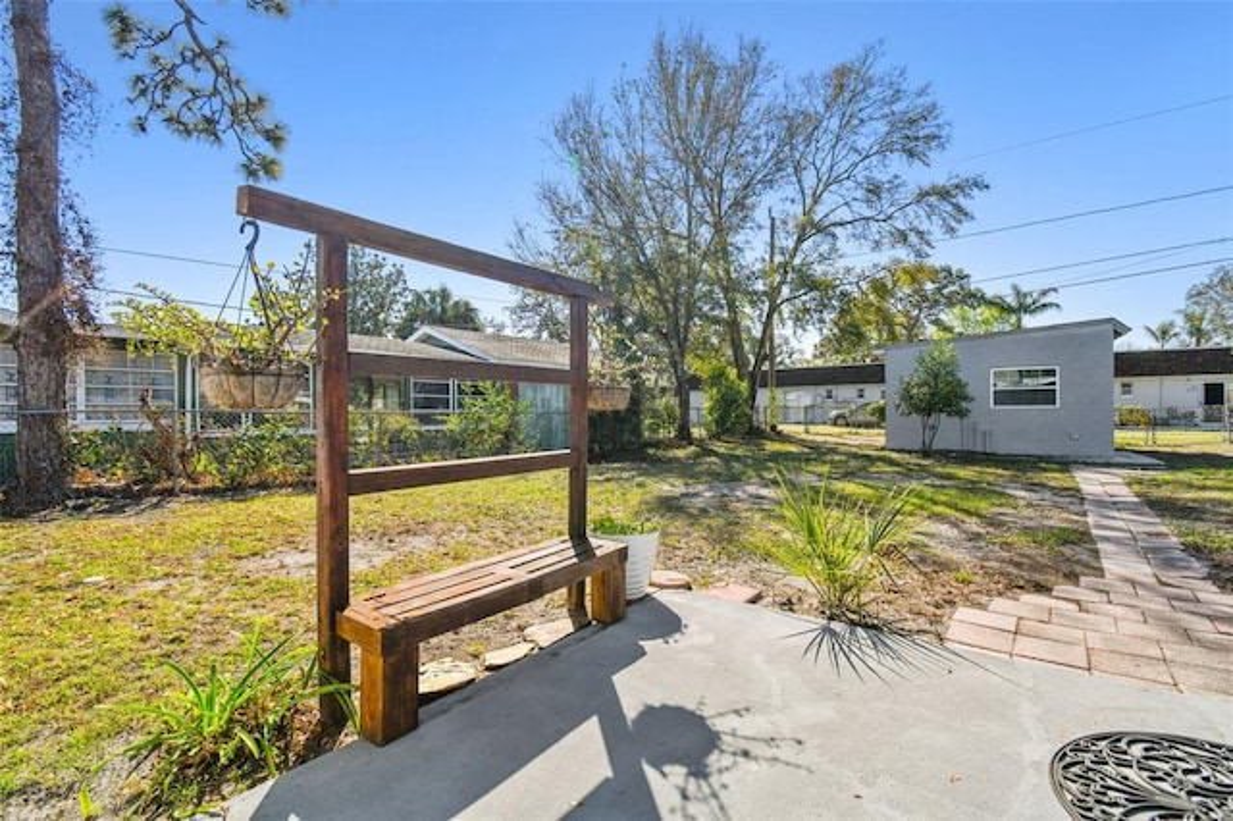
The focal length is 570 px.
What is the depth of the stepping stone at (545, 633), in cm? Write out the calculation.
Edges: (524, 640), (573, 626)
Real span ≈ 27.4 cm
Apparent span = sqrt((573 - 524)^2 + (640 - 626)^2) = 51 px
Depth = focal length * real span / apparent span = 570 * 27.4 / 51 = 306.2 cm
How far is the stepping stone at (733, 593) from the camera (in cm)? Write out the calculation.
Edges: (706, 588), (760, 598)
Real span ≈ 35.5 cm
Apparent span = sqrt((760 - 706)^2 + (598 - 588)^2) = 55 px
Depth = focal length * real span / apparent span = 570 * 35.5 / 55 = 367.9 cm
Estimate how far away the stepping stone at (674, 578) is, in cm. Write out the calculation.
Edges: (650, 579), (691, 580)
Real span ≈ 27.8 cm
Apparent span = sqrt((691 - 650)^2 + (580 - 579)^2) = 41 px
Depth = focal length * real span / apparent span = 570 * 27.8 / 41 = 386.5 cm
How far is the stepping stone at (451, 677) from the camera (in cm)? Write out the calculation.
Edges: (418, 685), (477, 669)
Real span ≈ 26.9 cm
Apparent span = sqrt((477 - 418)^2 + (685 - 669)^2) = 61 px
Depth = focal length * real span / apparent span = 570 * 26.9 / 61 = 251.4 cm
